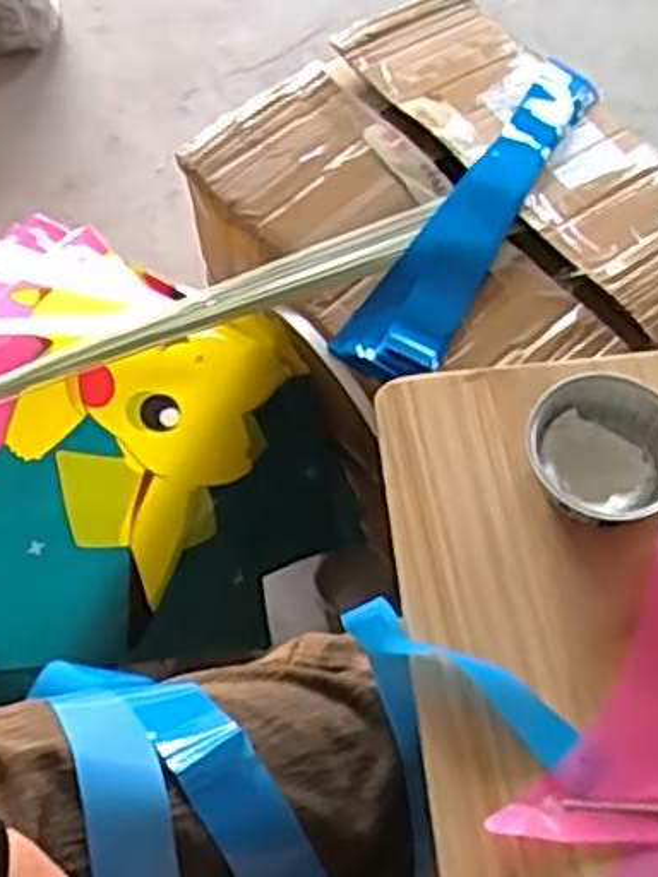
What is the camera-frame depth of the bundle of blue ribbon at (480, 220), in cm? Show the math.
Opposite edges: (592, 84), (366, 375)
True size across the view ≈ 31.1 cm
Size in pixels = √((592 - 366)² + (375 - 84)²) = 368 px
Focal length ≈ 1060 px
Distance from the camera = focal length · true size / size in pixels = 1060 · 31.1 / 368 = 89.6 cm
